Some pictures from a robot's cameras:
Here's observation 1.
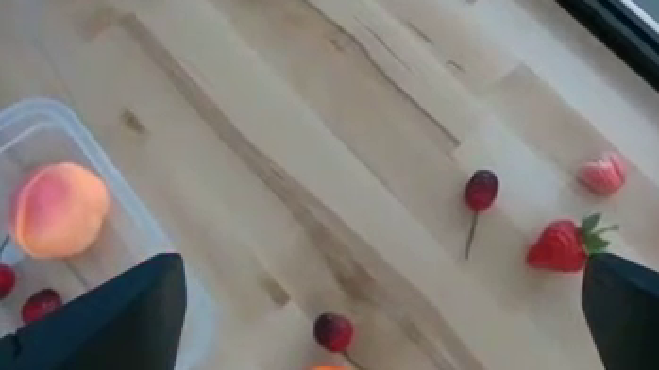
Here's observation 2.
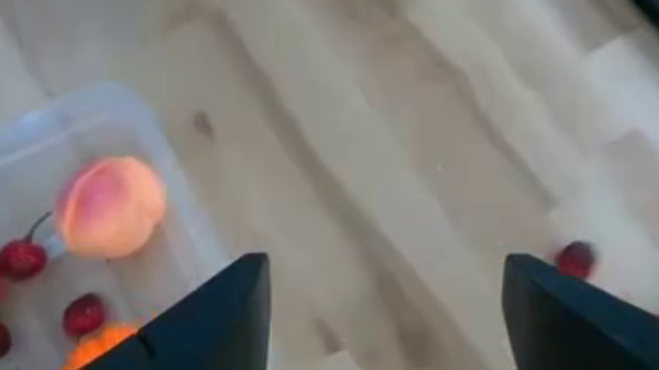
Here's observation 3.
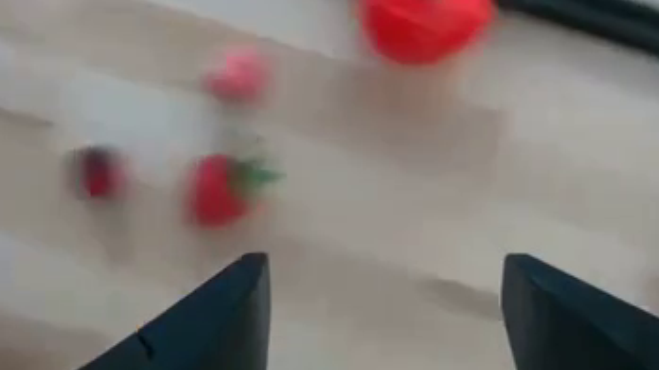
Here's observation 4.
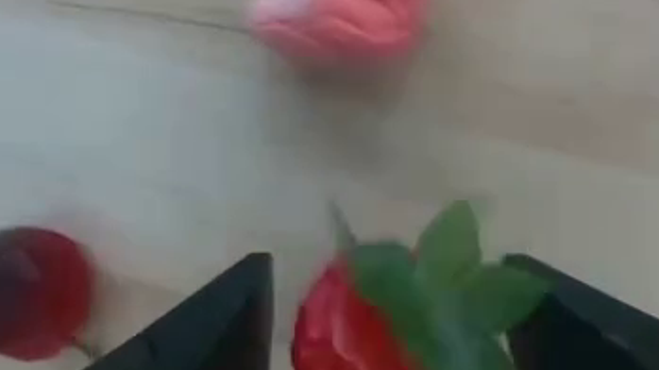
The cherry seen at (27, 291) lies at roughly 107 mm from the camera.
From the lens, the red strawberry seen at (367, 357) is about 92 mm away.
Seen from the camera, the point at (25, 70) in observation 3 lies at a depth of 305 mm.
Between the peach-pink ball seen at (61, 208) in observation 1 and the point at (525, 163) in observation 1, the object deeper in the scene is the point at (525, 163) in observation 1.
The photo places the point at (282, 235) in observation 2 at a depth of 347 mm.
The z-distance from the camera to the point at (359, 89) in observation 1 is 406 mm.
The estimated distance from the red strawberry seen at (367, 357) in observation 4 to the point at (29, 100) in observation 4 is 76 mm.
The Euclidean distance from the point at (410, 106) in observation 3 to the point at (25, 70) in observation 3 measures 191 mm.
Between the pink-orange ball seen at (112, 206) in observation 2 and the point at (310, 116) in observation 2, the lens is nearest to the pink-orange ball seen at (112, 206) in observation 2.
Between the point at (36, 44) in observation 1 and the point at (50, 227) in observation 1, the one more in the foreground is the point at (50, 227) in observation 1.
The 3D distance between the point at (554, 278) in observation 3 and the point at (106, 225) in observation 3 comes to 244 mm.
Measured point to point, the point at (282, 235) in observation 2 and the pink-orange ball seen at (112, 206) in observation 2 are 92 mm apart.
